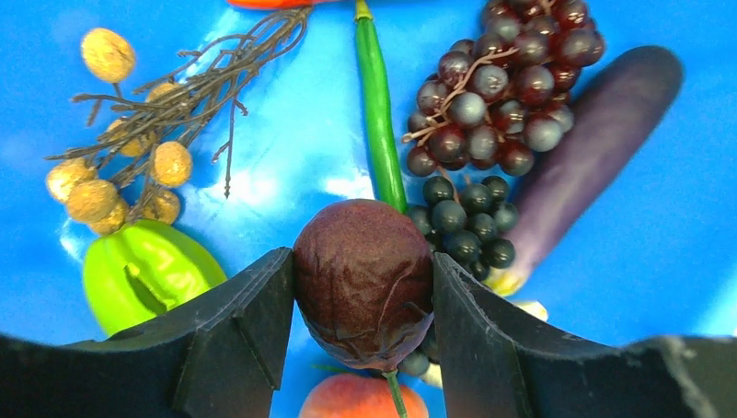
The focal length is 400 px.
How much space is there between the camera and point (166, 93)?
216mm

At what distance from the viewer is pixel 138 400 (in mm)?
55

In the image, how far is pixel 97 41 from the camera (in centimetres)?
16.6

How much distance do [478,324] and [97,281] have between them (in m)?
0.196

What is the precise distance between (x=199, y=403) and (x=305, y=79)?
0.688ft

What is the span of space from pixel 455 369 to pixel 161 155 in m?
0.175

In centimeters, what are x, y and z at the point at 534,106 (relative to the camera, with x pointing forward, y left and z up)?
(22.6, -9.4, 5.8)

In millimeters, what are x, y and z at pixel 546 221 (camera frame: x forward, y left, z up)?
(239, -108, -8)

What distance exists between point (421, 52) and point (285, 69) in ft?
0.284

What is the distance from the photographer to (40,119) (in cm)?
17.3

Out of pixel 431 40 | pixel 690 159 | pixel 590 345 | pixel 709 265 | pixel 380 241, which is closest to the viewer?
pixel 590 345

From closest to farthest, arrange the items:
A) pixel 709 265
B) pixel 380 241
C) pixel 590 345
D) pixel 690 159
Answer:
pixel 590 345 < pixel 380 241 < pixel 709 265 < pixel 690 159

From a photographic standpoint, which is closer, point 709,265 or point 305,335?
point 709,265

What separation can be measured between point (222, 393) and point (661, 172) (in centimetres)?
24.9

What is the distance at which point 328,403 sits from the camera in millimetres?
204

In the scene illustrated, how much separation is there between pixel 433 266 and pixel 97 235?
0.202m

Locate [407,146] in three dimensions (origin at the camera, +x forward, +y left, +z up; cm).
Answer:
(25.6, -2.5, 4.0)

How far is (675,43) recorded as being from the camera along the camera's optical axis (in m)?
0.239

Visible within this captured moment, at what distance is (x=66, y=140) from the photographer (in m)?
0.193

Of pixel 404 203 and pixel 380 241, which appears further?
pixel 404 203

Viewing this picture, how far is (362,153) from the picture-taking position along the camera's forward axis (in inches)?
9.91

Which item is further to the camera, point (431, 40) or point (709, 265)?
point (431, 40)

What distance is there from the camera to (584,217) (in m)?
0.247
